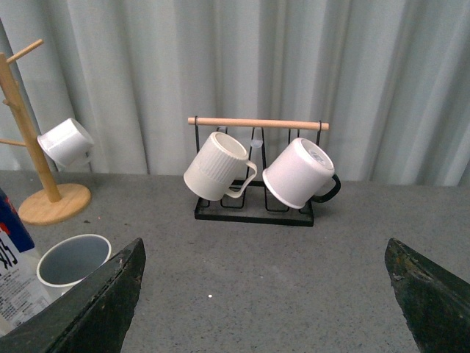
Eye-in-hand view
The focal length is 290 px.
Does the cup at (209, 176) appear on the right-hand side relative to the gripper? no
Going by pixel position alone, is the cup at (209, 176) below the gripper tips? No.
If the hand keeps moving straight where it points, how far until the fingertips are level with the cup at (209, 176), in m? 0.349m more.
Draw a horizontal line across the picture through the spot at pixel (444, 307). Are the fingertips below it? No.
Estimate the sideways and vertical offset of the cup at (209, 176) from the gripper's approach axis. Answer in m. It's 0.053m left and 0.170m down.
